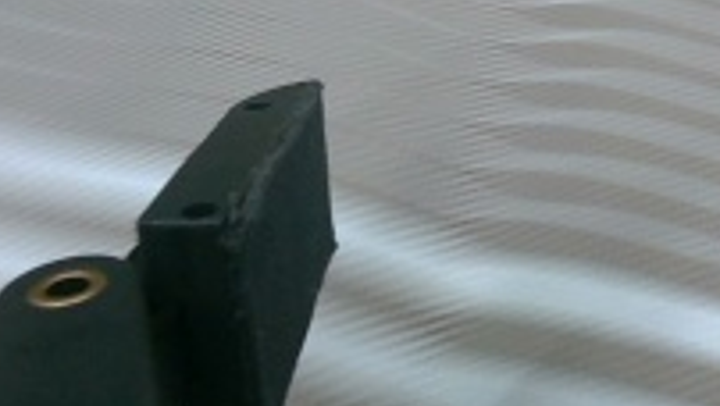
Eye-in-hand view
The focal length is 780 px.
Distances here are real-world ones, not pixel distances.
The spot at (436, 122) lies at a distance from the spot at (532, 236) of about 0.036 m.
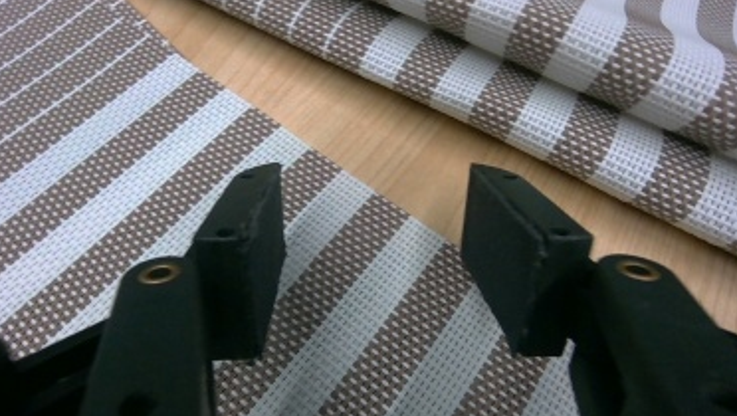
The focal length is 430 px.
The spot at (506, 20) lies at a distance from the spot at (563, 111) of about 0.027 m.
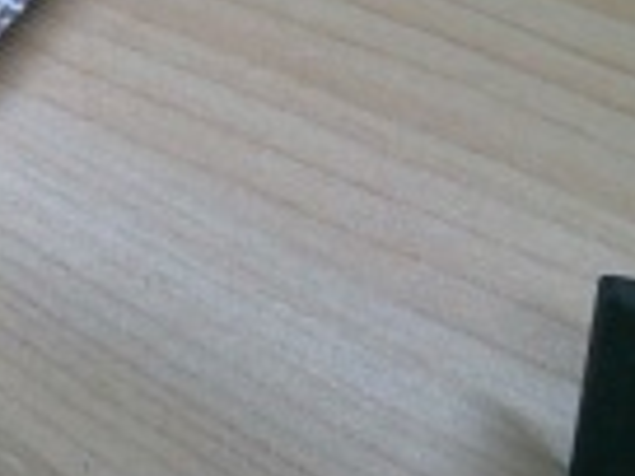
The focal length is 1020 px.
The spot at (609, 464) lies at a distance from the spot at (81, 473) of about 0.050 m.
